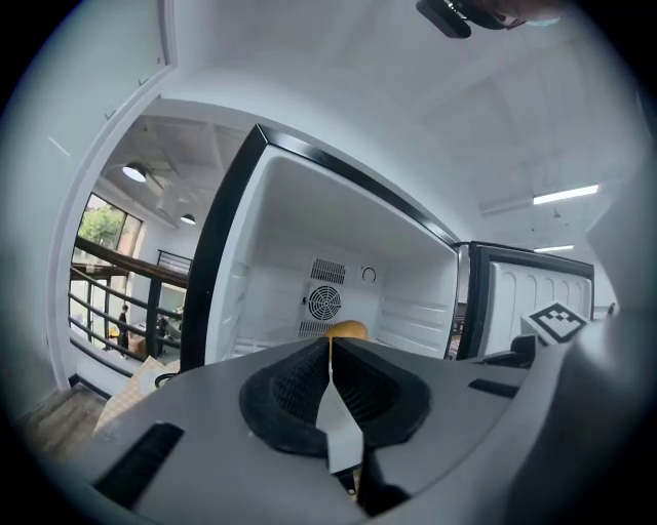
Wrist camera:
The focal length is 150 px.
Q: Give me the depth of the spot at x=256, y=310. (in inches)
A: Maybe 11.4 in.
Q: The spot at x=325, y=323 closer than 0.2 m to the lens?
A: No.
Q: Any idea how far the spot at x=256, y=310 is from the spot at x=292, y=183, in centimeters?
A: It's about 25.1 cm.
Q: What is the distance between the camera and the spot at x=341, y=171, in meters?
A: Maybe 0.153 m.
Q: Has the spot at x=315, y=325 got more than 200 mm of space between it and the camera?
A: Yes.
